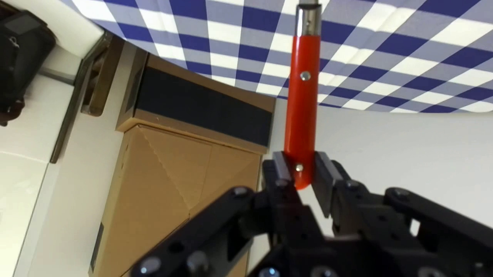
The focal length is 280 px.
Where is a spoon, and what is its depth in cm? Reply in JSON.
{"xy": [302, 100], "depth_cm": 15.3}
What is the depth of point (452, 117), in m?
0.623
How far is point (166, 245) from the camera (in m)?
0.089
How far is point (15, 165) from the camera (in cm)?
101.8
